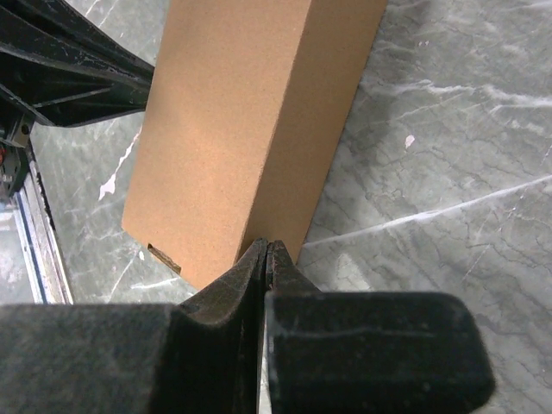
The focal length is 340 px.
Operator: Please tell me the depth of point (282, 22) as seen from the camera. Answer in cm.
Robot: About 13cm.
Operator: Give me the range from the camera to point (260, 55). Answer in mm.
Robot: About 136mm.
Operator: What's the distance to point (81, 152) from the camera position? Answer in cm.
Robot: About 35cm.
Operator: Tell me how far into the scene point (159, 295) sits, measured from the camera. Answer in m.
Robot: About 0.26m.
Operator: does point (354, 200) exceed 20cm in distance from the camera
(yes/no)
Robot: No.
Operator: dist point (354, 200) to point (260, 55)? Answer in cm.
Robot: About 8cm.
